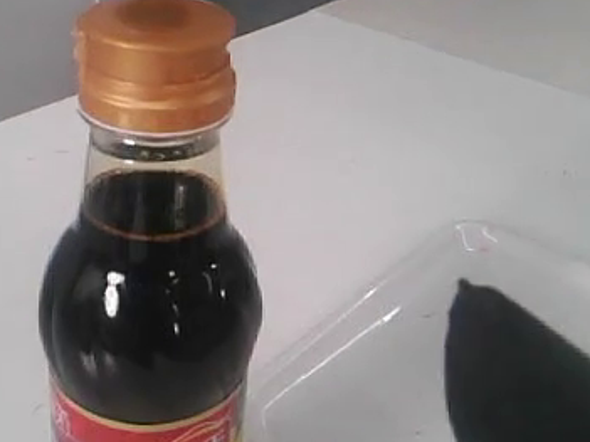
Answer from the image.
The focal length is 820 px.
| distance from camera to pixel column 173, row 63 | 18.7 centimetres. |
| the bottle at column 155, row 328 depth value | 22.1 centimetres. |
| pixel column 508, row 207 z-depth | 60.3 centimetres. |
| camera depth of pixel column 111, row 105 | 19.2 centimetres. |
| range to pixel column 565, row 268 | 54.6 centimetres. |
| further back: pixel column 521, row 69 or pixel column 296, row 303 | Pixel column 521, row 69. |
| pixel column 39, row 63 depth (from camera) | 116.7 centimetres. |
